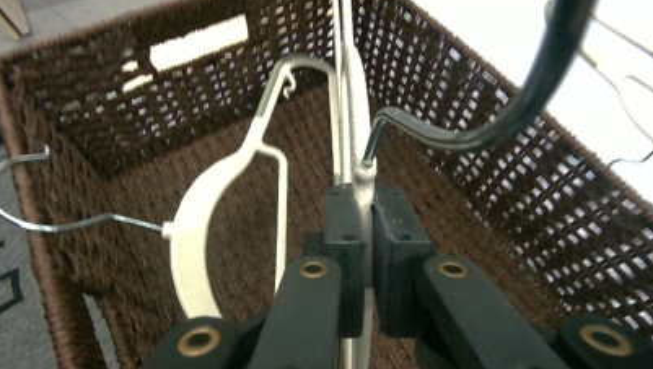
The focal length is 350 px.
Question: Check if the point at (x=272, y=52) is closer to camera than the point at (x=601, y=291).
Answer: no

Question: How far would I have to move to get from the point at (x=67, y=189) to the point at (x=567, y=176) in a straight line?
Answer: approximately 295 millimetres

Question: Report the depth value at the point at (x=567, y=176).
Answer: approximately 201 millimetres

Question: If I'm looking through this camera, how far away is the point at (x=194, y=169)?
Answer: approximately 310 millimetres

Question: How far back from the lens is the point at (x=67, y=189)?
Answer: approximately 213 millimetres

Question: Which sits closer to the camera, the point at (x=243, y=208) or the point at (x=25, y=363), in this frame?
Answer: the point at (x=243, y=208)

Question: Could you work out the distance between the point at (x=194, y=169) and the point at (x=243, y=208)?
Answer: approximately 59 millimetres

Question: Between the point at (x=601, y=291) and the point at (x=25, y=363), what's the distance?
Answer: approximately 1003 millimetres

